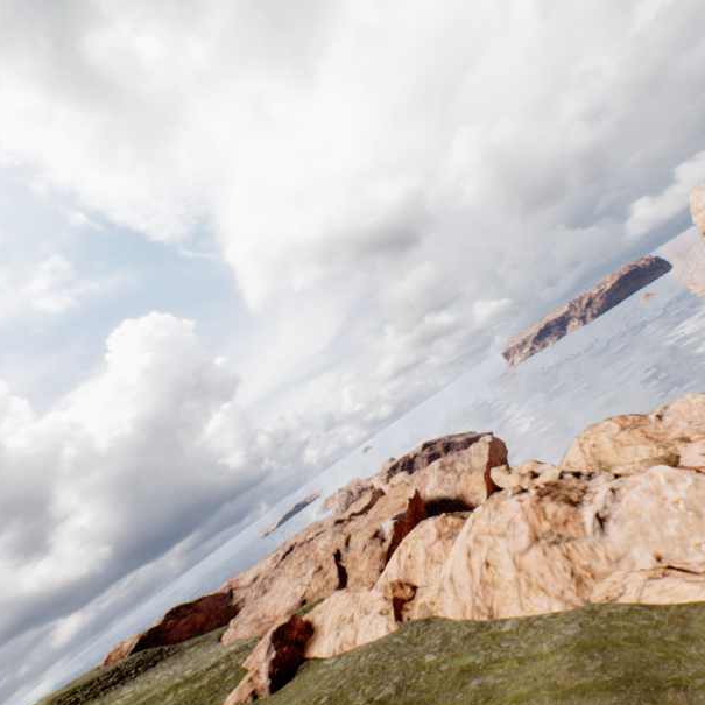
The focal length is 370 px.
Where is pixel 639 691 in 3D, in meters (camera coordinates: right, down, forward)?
(8.58, 10.17, 11.14)

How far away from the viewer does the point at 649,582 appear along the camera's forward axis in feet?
57.5

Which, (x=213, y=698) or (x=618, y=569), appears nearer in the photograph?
(x=618, y=569)

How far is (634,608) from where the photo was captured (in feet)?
54.9

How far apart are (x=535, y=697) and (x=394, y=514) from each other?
4774 cm

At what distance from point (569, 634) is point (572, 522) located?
22.9 feet

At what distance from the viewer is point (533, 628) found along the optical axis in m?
19.0

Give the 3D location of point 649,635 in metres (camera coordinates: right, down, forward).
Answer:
(11.33, 10.83, 14.20)

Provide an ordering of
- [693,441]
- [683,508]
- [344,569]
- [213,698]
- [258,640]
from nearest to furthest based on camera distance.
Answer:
[683,508] < [213,698] < [693,441] < [258,640] < [344,569]

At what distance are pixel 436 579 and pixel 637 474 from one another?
54.3 ft

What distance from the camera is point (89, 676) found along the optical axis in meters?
57.0

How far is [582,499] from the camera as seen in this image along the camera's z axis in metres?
23.2

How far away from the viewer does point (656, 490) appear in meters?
20.3

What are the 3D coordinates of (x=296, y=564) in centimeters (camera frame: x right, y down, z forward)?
(-1101, 4191, 7311)

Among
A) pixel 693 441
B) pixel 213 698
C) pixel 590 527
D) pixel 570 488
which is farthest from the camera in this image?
pixel 693 441

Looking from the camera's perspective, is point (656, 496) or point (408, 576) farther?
point (408, 576)

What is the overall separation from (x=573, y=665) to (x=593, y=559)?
824 centimetres

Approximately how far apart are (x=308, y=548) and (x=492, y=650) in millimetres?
67632

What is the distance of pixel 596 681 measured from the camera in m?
12.6

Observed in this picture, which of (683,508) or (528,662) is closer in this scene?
(528,662)

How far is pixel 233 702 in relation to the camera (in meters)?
28.8

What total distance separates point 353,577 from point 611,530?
40413 mm

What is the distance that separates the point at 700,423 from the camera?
38.7 metres
